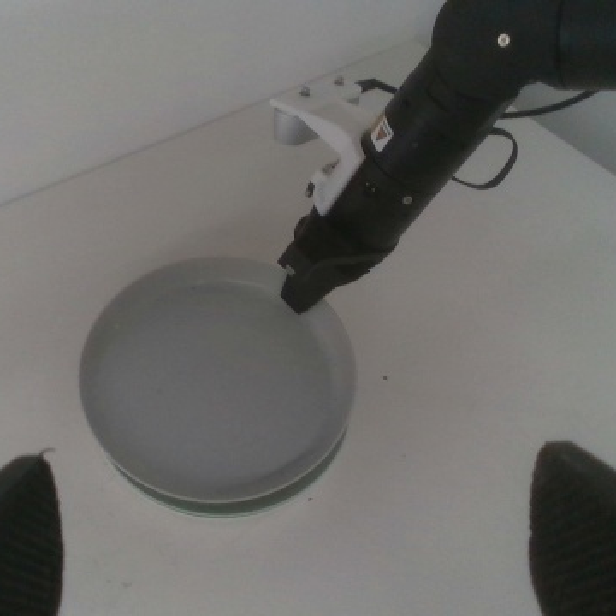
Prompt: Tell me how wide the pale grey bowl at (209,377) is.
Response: 197 millimetres

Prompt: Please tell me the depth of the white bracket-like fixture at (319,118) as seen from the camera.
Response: 466 millimetres

